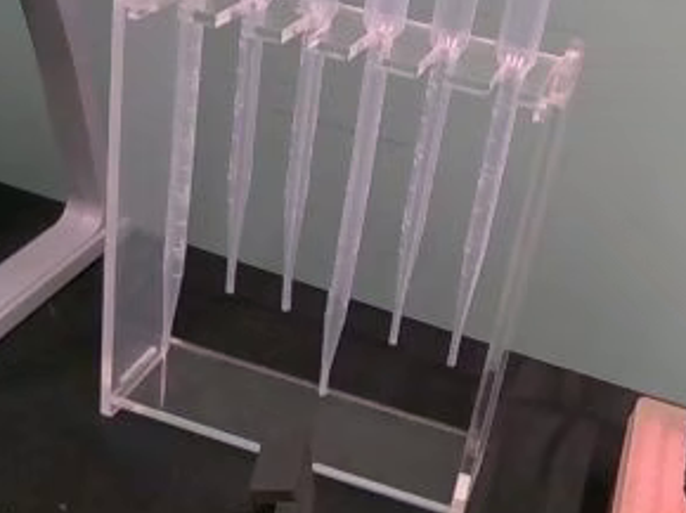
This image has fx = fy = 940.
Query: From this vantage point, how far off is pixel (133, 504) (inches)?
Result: 14.6 inches or so.
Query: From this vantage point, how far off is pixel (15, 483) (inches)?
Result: 14.9 inches or so.
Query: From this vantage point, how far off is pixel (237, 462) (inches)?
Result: 15.4 inches or so.
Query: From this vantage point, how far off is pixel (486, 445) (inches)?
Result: 14.6 inches or so.
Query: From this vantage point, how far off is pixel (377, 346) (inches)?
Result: 18.0 inches or so.
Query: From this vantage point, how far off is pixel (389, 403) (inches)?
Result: 17.0 inches or so.
